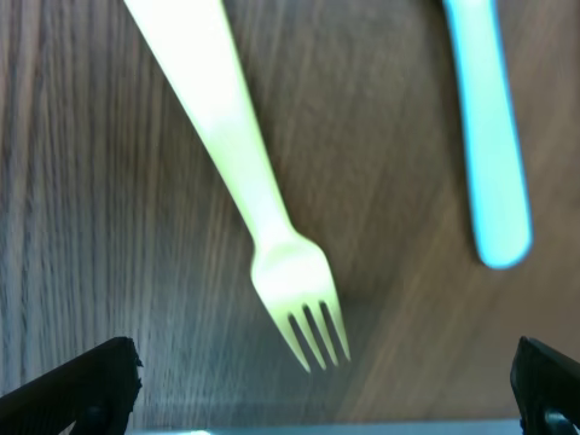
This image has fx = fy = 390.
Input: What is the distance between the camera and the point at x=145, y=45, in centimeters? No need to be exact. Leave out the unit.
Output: 10
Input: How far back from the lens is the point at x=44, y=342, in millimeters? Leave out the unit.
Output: 130
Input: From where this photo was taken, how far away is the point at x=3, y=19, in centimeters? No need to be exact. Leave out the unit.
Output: 9
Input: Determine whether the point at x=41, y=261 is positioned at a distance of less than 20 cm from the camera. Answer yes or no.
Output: Yes
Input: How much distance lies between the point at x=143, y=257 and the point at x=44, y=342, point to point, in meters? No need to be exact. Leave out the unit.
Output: 0.04
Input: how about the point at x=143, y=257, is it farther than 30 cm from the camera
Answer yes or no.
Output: No
